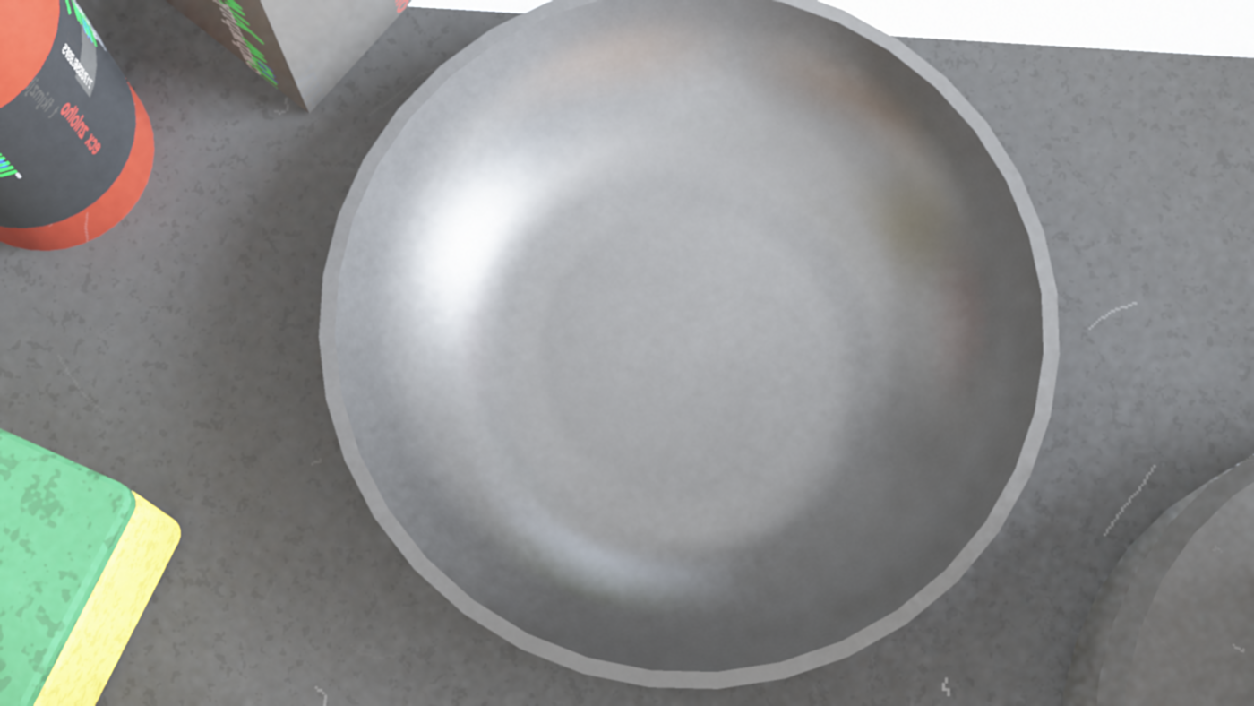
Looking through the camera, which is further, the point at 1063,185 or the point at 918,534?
the point at 1063,185

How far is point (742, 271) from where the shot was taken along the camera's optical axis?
1.240 ft

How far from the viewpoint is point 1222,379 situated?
0.377 m

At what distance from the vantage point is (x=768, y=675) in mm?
331

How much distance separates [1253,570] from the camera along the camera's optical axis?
332 mm

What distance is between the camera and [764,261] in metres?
0.378

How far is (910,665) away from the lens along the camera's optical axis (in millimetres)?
362

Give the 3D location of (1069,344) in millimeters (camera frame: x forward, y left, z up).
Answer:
(378, -92, 2)

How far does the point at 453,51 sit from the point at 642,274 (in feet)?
0.216

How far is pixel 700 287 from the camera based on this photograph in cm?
37.7

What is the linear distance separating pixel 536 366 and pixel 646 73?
0.212ft

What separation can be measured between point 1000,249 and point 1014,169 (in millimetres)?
16

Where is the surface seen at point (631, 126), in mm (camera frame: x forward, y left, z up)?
(381, -1, 47)

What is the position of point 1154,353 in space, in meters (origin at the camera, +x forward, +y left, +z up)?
(0.378, -0.109, 0.000)

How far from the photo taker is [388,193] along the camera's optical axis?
0.360 metres

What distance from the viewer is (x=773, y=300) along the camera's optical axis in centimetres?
37.6

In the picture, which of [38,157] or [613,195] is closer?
[38,157]

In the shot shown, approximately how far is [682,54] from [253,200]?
9.5 cm

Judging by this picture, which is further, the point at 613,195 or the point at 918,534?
the point at 613,195

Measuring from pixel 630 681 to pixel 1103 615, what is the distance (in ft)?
0.298
